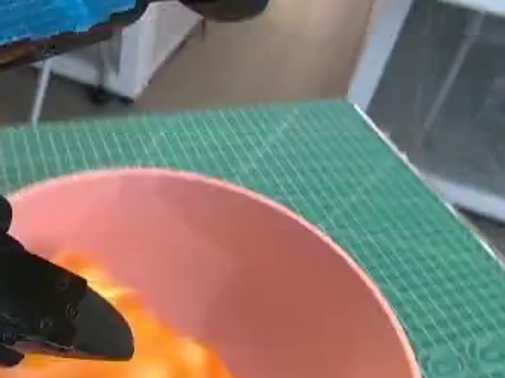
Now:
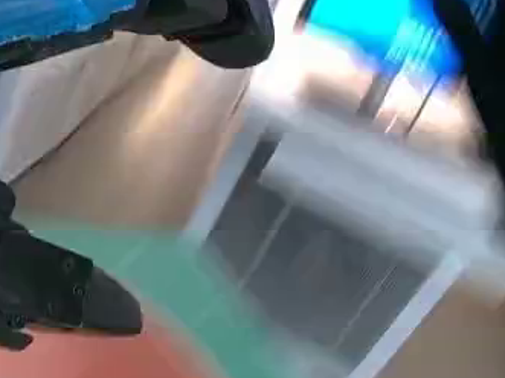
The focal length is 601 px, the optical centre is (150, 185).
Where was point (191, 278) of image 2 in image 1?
[351, 144]
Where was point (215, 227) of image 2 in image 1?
[386, 71]
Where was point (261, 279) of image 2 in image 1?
[447, 122]
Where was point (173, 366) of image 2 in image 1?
[318, 264]
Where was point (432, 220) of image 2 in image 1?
out of view
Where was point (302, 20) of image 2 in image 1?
out of view
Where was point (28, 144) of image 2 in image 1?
[171, 22]
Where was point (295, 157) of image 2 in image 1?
out of view
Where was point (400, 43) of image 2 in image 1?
out of view
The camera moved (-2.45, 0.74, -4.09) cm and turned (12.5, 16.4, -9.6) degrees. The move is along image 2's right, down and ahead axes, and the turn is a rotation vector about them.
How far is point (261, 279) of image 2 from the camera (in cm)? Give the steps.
Same point in image 1: (447, 122)
Lens distortion: small
Corrected for the turn = (447, 122) rotated by (-12.5, -16.4, 9.6) degrees = (252, 286)
Parallax in x = 252 − 261 = -9 px, too small to triangulate
Depth ≈ 135.1 cm
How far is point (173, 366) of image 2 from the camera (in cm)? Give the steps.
Same point in image 1: (318, 264)
Lens distortion: small
Corrected for the turn = (318, 264) rotated by (-12.5, -16.4, 9.6) degrees = (119, 412)
Parallax in x = 119 − 173 = -54 px
Pixels from centre = 119 − 150 = -31 px
Depth = (focal length × move right − pixels from centre × move ahead) ÷ parallax = (601 × (-2.45) − (-31) × (-4.09)) ÷ (-54) = (-1472.45 − 126.79) ÷ (-54) = -1599.24 ÷ (-54) = 29.6 cm
